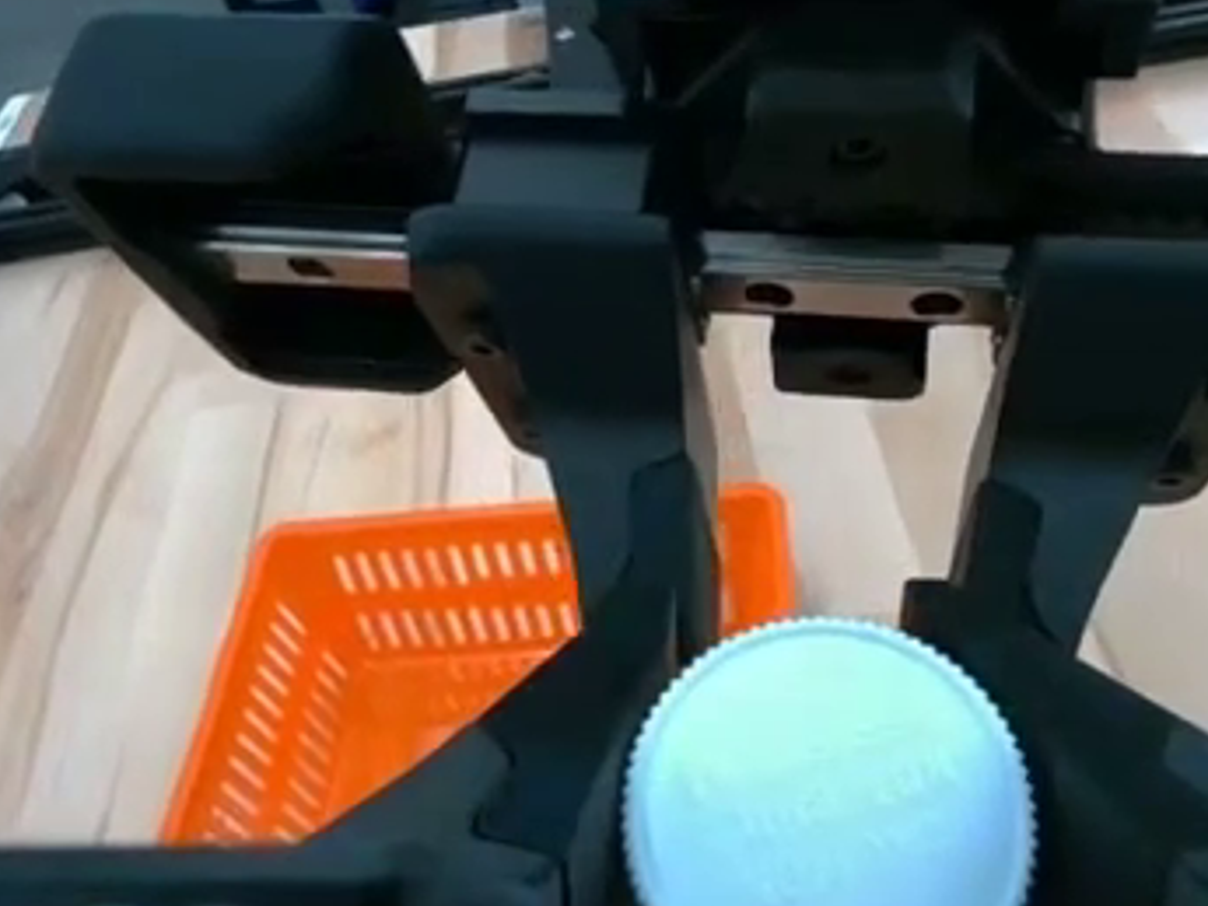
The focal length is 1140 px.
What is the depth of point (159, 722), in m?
0.35
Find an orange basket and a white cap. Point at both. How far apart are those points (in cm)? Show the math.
Orange basket: pixel (404, 606), depth ≈ 34.4 cm
White cap: pixel (824, 764), depth ≈ 7.2 cm
Difference in the image plane ≈ 10.2 cm
Depth difference = 34.4 − 7.2 = 27.2 cm
Total distance = √(difference in the image plane² + depth difference²) = √(10.2² + 27.2²) = 29.0 cm
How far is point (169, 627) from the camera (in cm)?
38.1
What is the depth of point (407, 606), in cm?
34.4
